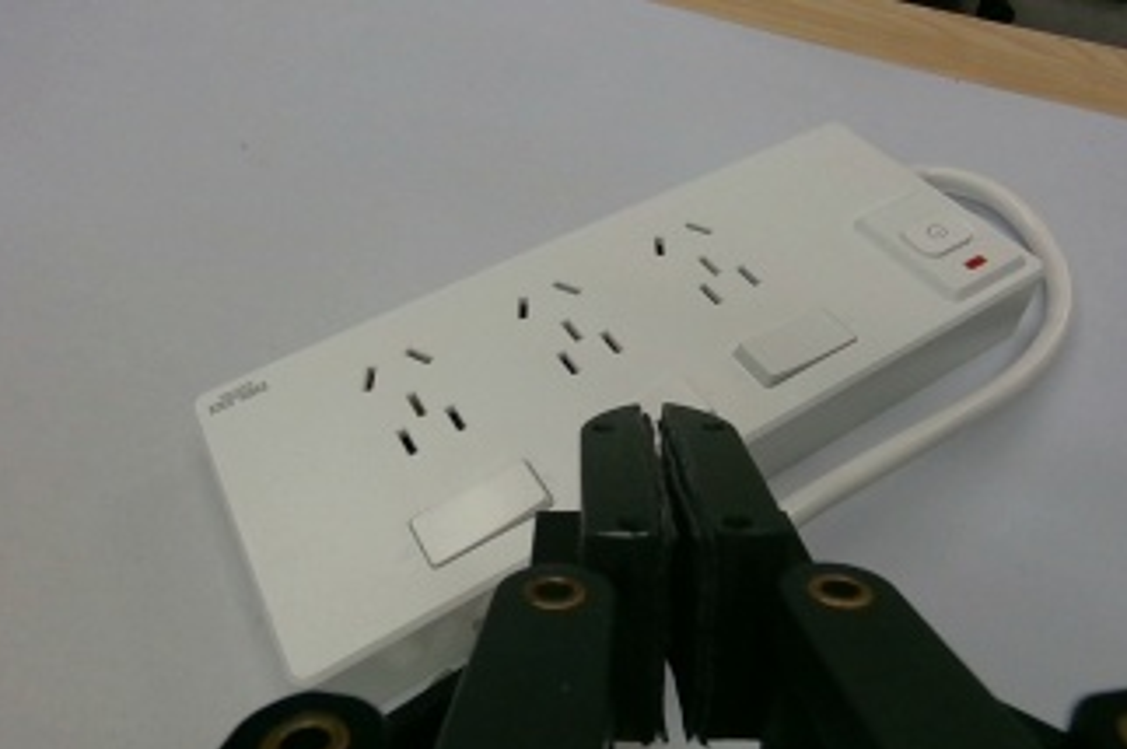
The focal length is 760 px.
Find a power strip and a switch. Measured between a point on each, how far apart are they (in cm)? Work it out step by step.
Power strip: at (796, 288), depth ≈ 20.5 cm
Switch: at (782, 351), depth ≈ 19.0 cm
Difference across the image ≈ 2.0 cm
Depth difference = 20.5 - 19.0 = 1.5 cm
Straight-line distance = √(difference across the image² + depth difference²) = √(2.0² + 1.5²) = 2.5 cm
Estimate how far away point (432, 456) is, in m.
0.178
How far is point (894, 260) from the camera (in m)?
0.210
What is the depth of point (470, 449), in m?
0.178
